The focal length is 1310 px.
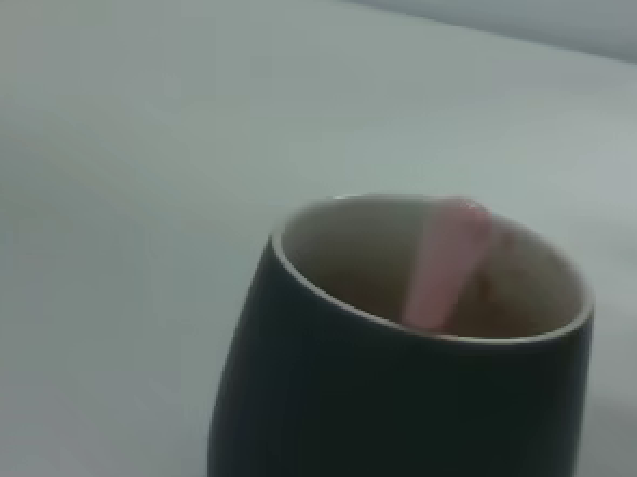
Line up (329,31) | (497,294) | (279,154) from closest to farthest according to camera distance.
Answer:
(497,294) → (279,154) → (329,31)

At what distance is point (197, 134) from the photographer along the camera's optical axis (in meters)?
0.623

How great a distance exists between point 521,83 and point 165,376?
1.358 ft

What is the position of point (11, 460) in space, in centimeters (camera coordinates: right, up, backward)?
(-8.7, -6.4, -36.9)

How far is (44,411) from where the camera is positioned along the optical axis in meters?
0.395

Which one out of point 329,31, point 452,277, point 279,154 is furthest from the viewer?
point 329,31

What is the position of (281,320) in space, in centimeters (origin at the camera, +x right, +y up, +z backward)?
(-0.9, -2.0, -31.4)

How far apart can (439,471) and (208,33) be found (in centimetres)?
50.9

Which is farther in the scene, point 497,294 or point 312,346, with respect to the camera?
point 497,294

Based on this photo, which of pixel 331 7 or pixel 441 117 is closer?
pixel 441 117

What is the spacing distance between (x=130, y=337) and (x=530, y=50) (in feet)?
1.549

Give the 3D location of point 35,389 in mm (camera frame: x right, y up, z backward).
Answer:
(-88, -47, -405)

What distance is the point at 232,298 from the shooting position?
0.480 m

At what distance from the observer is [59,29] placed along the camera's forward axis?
0.740 m

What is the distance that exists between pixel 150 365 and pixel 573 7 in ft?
1.671

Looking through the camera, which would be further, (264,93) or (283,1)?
(283,1)

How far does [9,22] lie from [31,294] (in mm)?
321

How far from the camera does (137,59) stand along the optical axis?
0.713m

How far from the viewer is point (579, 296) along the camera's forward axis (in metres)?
0.326

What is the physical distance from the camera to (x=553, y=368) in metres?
0.307

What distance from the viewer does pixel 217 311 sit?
1.542 ft

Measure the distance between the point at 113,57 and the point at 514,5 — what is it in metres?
0.283

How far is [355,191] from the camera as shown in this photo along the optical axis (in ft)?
1.946
